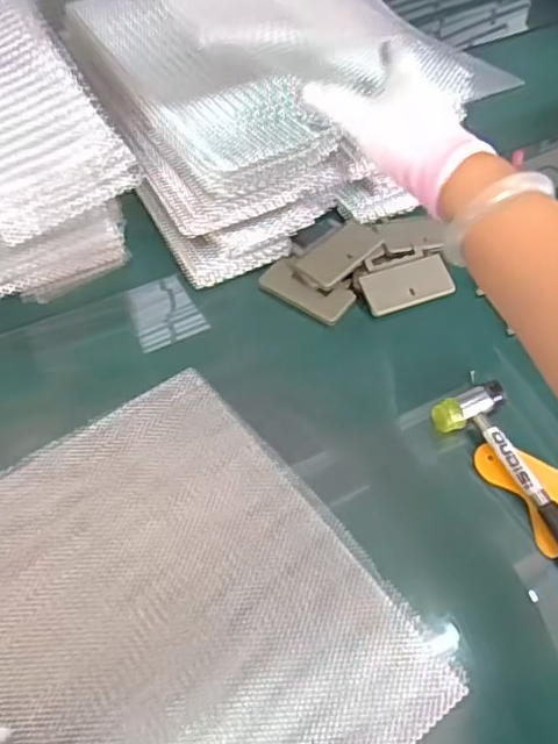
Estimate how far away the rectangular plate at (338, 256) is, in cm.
67.3
